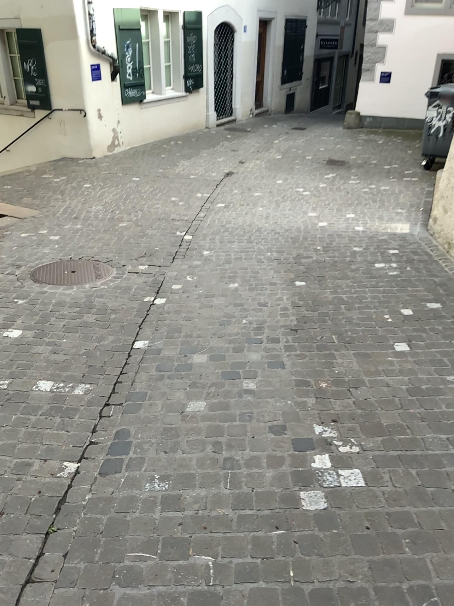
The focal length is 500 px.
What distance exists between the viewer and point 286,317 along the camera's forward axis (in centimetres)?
366

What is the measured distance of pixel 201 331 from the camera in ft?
11.5

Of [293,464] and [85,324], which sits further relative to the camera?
[85,324]

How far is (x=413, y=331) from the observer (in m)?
3.34

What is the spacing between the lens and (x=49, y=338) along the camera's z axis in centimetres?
334

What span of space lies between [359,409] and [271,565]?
106 cm

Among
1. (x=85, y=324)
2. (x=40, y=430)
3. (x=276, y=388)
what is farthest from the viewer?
(x=85, y=324)

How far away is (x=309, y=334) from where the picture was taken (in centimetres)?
340

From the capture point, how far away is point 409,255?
4.90 meters

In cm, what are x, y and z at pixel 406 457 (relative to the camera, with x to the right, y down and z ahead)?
(79, 70, 221)

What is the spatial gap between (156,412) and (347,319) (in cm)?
164

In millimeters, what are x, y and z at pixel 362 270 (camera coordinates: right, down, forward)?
(1232, -241, 4574)

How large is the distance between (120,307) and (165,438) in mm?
1678

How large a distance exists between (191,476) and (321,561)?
0.64m

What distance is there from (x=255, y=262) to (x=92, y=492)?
313cm

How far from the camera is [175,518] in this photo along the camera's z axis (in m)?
1.90

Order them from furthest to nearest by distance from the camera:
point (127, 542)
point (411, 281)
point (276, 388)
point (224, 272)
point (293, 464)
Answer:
point (224, 272), point (411, 281), point (276, 388), point (293, 464), point (127, 542)

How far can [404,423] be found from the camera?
2.42m

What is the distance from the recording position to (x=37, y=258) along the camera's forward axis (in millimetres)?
4871

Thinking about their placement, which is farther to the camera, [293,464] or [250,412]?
[250,412]

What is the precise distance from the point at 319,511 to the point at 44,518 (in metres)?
1.04

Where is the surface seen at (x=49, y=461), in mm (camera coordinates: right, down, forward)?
(-773, 723, 2207)

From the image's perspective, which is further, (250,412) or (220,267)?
(220,267)
